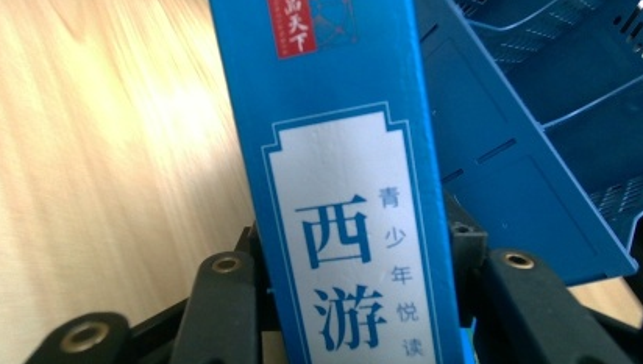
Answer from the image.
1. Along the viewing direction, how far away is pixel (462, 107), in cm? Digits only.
20.6
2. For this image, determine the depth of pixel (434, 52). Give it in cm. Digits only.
21.1
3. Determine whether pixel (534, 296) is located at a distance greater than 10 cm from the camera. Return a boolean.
false
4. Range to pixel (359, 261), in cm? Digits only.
6.5
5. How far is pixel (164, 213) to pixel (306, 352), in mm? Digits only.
108
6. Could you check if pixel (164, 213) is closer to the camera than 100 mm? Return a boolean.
false
